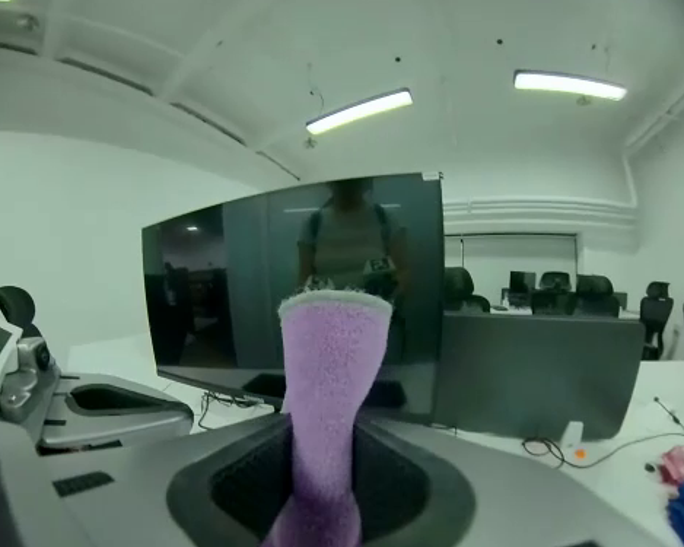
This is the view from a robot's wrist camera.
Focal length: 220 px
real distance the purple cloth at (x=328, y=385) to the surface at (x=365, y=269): 9.0in
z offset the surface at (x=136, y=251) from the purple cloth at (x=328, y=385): 60.7in
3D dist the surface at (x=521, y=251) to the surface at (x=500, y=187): 36.5in
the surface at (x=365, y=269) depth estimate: 12.1in
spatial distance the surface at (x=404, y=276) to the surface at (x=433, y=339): 3.8in
